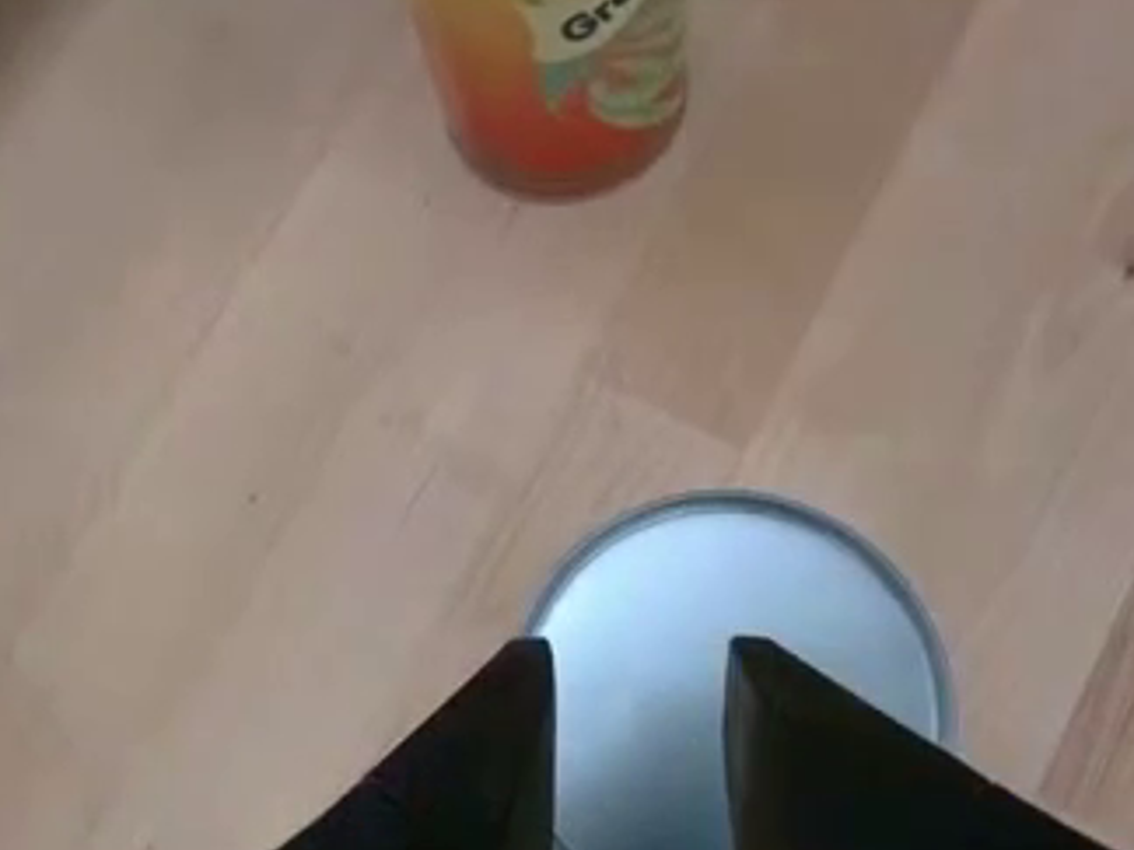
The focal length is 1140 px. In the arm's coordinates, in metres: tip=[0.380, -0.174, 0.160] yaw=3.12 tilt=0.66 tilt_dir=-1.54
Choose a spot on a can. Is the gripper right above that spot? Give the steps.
Can: at (649, 683)
Going straight down, the gripper lands at: (616, 739)
Offset right in the image ≈ 0.006 m
Offset up in the image ≈ 0.008 m
Image right, in the arm's axes = (cos(yaw), sin(yaw)) = (cos(3.12), sin(3.12)) = (-1.000, 0.022)
Image up, in the arm's axes = (-sin(yaw), cos(yaw)) = (-0.022, -1.000)
Move = offset right × image right + offset up × image up = 0.006 × (-1.000, 0.022) + 0.008 × (-0.022, -1.000) = (-0.006, -0.008) m
Goal = tip + move = (0.380, -0.174) + (-0.006, -0.008) = (0.374, -0.182) m
Length of the move = √((-0.006)² + (-0.008)²) = 0.010 m
Lined up (within 0.02 m)? 0.010 < 0.02, so yes
